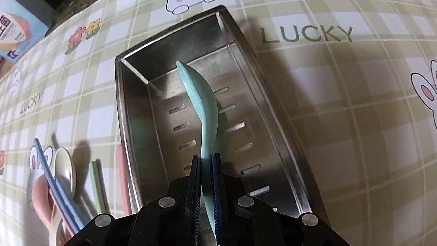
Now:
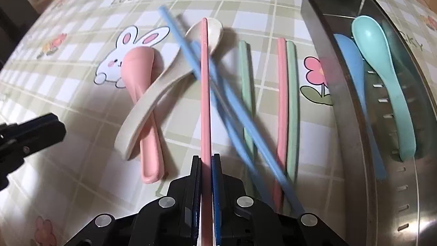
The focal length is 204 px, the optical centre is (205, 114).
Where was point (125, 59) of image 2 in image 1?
[33, 195]
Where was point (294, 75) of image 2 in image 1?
hidden
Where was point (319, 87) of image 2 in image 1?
hidden
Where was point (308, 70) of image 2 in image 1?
hidden
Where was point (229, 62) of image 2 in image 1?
[89, 186]
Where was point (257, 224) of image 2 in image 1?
on the gripper
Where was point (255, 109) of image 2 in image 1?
hidden
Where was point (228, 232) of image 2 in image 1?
on the gripper
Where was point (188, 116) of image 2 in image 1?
hidden
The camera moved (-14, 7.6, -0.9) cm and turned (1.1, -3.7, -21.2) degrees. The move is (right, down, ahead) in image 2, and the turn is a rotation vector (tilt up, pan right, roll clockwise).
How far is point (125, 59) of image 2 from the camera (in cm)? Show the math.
In image 1: (33, 195)
Lens distortion: too large to triangulate
Depth ≈ 18.6 cm
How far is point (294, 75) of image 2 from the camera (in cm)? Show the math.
In image 1: hidden, so can't triangulate
Depth ≈ 15.8 cm
